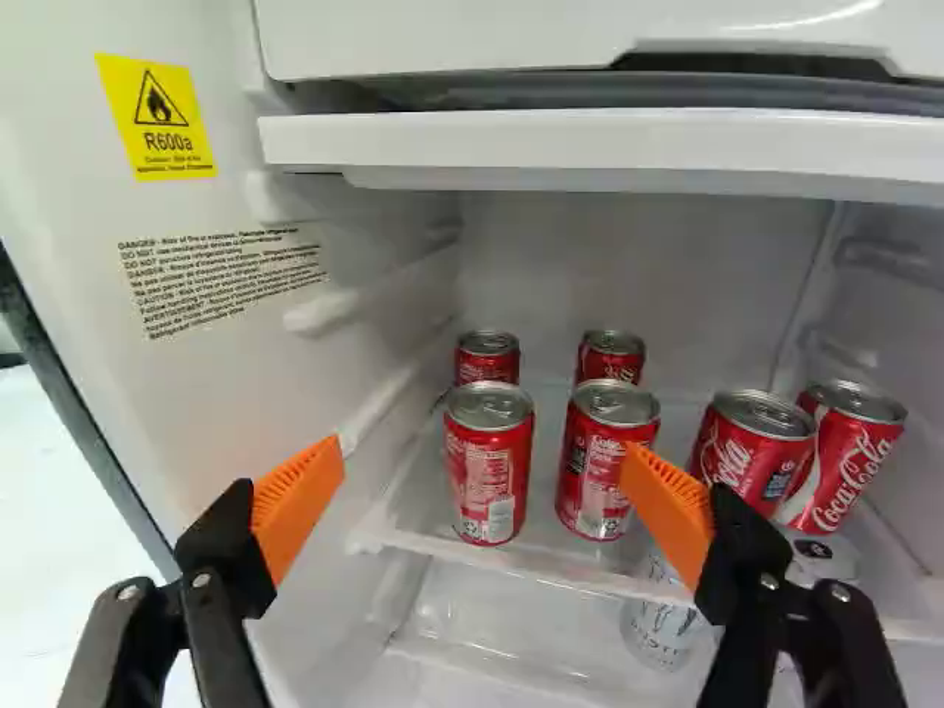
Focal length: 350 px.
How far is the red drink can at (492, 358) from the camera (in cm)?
30.1
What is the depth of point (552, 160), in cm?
11.5
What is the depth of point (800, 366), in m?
0.37
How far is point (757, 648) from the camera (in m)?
0.09
